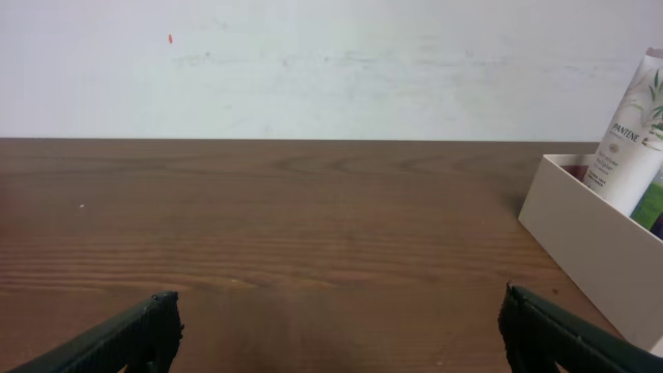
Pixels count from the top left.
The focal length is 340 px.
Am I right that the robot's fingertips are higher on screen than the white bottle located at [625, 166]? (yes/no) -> No.
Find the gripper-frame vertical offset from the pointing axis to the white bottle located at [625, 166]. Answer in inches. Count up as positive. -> -1.7
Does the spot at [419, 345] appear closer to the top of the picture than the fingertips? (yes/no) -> No.
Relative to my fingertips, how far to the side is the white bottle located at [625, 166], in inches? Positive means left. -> -10.4
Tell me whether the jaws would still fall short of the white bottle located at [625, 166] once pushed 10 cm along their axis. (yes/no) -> Yes.
